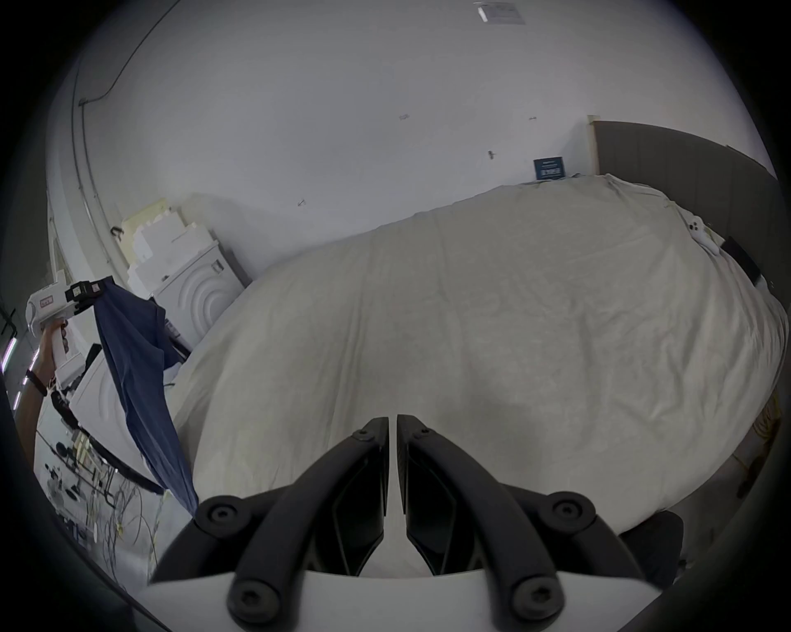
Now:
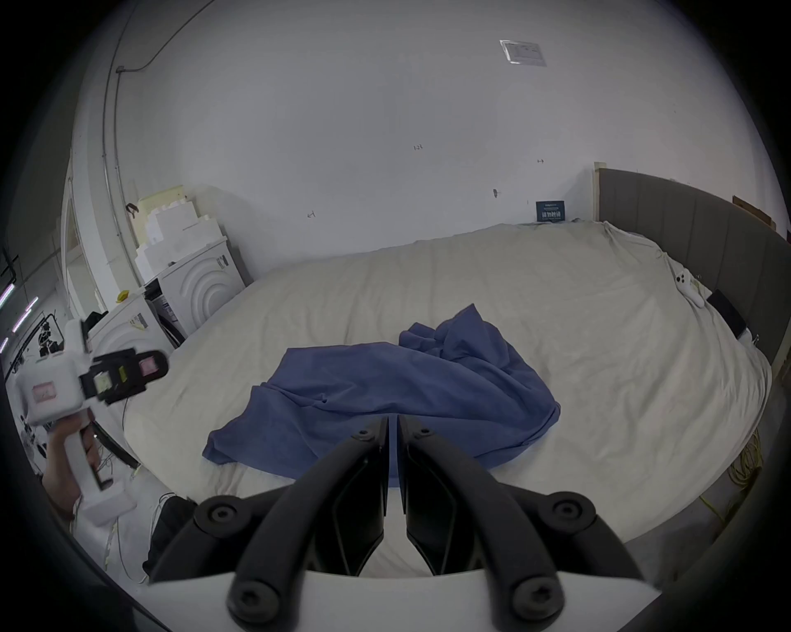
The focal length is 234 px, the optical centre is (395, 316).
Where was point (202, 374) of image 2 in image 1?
[211, 386]
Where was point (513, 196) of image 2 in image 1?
[509, 157]
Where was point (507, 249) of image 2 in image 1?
[513, 210]
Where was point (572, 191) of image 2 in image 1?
[568, 147]
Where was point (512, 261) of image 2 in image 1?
[522, 220]
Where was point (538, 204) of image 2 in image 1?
[535, 162]
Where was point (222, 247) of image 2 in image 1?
[214, 252]
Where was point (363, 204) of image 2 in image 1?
[355, 183]
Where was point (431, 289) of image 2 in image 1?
[443, 258]
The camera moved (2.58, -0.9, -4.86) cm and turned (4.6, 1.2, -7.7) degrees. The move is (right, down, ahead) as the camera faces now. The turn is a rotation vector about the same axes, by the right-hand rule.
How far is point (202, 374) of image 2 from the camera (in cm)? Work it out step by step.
Same point in image 1: (211, 386)
Lens distortion: too large to triangulate
Depth by eye ≈ 54.1 cm
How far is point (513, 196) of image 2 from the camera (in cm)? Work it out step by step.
Same point in image 1: (509, 157)
Lens distortion: too large to triangulate
Depth by eye ≈ 99.6 cm
